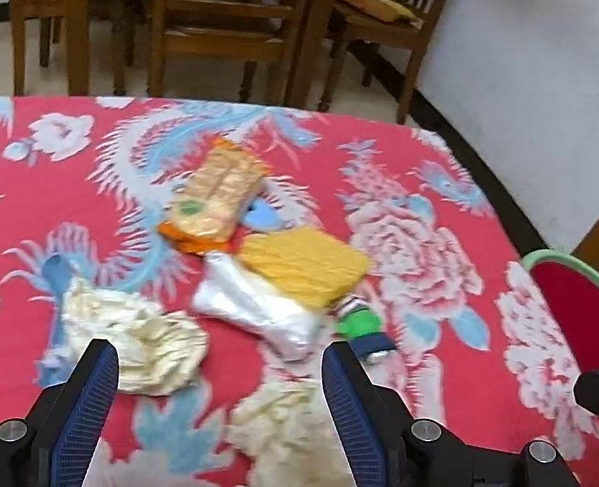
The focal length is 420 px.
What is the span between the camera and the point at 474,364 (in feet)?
0.864

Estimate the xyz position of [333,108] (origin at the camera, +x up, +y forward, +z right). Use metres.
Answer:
(0.558, 1.672, 0.156)

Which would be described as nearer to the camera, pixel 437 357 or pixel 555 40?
pixel 437 357

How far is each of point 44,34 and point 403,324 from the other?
5.956 ft

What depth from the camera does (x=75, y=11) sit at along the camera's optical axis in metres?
0.874

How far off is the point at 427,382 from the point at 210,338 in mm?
137

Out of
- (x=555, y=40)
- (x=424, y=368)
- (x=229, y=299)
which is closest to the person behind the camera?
(x=229, y=299)

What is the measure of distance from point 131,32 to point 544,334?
1584mm

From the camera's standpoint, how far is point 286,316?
215 mm

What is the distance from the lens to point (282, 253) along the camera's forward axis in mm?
234

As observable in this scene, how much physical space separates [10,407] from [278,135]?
320 mm

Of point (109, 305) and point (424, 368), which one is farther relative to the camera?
point (424, 368)

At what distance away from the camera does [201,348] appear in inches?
7.21

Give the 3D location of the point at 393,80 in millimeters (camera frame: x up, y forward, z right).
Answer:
(793, 1921, 491)

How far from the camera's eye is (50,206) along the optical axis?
0.252 metres

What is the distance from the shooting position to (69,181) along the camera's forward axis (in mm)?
272

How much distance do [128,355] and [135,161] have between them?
19.7 centimetres

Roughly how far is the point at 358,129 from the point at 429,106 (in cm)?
147.2

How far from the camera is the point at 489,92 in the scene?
1.404 meters

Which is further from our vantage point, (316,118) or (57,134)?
(316,118)

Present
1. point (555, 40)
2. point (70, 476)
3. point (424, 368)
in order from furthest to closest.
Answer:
point (555, 40) > point (424, 368) > point (70, 476)

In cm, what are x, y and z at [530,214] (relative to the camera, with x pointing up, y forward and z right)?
(9.5, 129.1, 81.4)

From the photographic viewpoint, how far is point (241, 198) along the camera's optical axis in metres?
0.273
